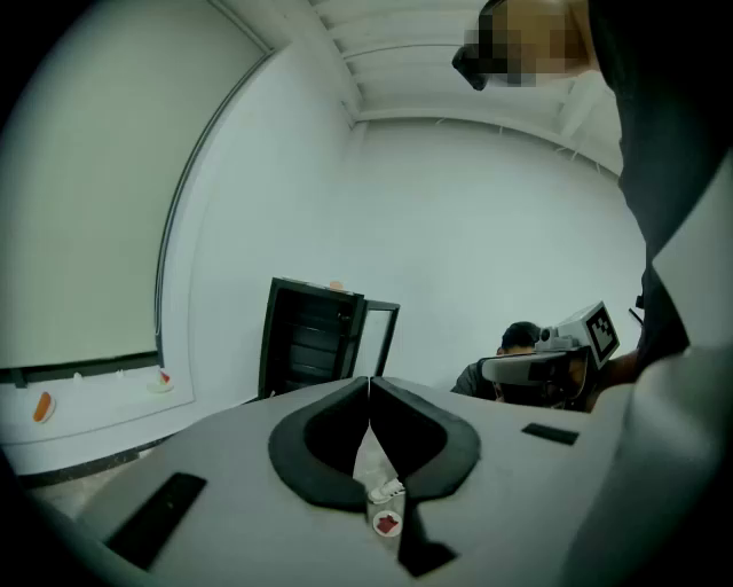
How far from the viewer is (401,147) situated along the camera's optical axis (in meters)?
1.295

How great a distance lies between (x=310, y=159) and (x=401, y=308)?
4.357ft

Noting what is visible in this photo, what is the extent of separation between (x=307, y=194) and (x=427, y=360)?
60.37 inches

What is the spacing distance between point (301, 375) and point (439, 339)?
95.6 cm

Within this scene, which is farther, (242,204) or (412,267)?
(412,267)

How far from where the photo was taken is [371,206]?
1.360 m

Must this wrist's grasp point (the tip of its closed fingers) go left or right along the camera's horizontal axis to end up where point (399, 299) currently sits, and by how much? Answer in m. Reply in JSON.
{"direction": "right", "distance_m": 0.231}

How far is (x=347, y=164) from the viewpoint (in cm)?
142.2

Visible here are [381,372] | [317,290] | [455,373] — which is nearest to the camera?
[317,290]

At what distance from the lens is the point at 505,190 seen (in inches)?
40.73

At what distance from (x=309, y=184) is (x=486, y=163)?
4.771 ft

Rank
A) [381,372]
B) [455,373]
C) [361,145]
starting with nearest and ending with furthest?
[381,372]
[455,373]
[361,145]

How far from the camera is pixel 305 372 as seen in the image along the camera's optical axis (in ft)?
3.078

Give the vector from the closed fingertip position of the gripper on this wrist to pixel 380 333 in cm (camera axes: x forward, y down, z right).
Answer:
(79.4, 16.3, 6.5)

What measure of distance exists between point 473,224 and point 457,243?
203 millimetres

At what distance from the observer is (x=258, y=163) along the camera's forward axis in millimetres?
750

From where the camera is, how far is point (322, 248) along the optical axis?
4.789ft

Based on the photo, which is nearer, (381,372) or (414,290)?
(381,372)

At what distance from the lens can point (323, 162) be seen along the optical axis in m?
1.207

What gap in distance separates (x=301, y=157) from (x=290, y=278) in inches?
34.80

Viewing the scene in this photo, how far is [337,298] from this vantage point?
68.8cm

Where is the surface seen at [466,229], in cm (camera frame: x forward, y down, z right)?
(113.6, -46.4, 73.7)

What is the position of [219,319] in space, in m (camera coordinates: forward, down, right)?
(0.764, 0.146, -0.800)

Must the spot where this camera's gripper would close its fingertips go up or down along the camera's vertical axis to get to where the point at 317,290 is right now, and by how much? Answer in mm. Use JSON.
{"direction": "up", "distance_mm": 61}

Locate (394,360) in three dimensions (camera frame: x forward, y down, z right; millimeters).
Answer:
(1270, 525, 211)

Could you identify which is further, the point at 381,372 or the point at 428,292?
the point at 428,292

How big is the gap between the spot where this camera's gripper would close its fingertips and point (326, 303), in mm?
685
